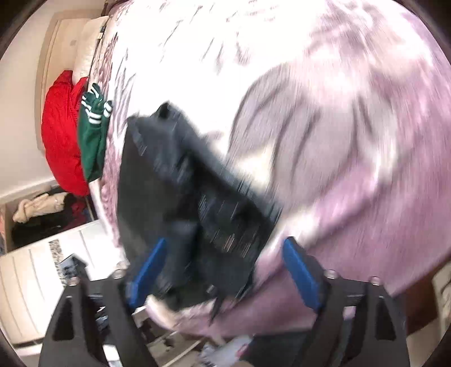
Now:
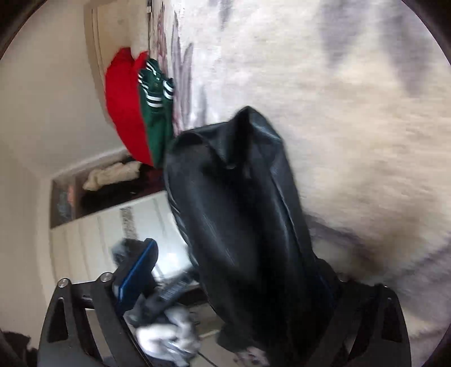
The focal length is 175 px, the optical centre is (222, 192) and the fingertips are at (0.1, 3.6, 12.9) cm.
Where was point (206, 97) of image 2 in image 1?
[140, 108]
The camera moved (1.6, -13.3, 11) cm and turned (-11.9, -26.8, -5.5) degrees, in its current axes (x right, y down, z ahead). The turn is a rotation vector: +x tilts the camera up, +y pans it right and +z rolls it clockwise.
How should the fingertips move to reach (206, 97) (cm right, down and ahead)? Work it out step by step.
Same point in image 1: (140, 108)
Lens distortion: too large to triangulate
Depth ≈ 21.7 cm
Right of the camera ≈ -2.3 cm
Down from the camera ≈ -13.2 cm
Offset = (right, down, depth) - fingertips = (-2.3, -13.2, 21.7) - (0.1, 3.6, 12.9) = (-2.4, -16.8, 8.8) cm
Would the fingertips close on that exact spot? no
